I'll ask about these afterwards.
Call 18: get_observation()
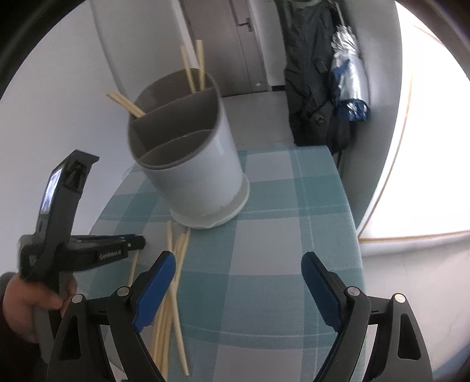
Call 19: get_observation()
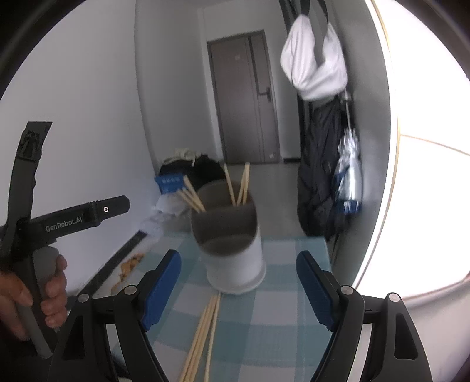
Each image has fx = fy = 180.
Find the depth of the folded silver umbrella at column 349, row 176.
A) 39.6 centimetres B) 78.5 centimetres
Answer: A) 39.6 centimetres
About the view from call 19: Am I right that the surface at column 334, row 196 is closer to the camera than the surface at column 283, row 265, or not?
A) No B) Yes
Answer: A) No
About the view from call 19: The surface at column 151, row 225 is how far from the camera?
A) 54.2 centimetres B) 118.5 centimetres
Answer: B) 118.5 centimetres
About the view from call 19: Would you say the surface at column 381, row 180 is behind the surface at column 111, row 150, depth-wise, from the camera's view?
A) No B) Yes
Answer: A) No
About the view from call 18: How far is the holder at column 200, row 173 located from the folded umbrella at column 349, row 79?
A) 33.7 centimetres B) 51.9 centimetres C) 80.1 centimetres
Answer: A) 33.7 centimetres
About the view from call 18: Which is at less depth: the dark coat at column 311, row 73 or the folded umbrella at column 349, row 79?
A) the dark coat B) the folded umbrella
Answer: B) the folded umbrella
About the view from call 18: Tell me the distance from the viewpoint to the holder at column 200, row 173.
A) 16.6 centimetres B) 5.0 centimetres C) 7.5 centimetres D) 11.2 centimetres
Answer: A) 16.6 centimetres
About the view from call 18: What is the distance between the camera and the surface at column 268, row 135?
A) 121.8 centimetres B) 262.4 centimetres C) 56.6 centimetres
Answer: A) 121.8 centimetres
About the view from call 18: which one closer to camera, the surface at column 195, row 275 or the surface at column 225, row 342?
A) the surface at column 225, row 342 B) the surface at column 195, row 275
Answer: A) the surface at column 225, row 342
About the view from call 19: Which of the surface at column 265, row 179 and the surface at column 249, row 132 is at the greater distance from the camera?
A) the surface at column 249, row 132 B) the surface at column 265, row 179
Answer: A) the surface at column 249, row 132
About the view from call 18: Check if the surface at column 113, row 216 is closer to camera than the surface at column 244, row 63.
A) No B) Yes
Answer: B) Yes
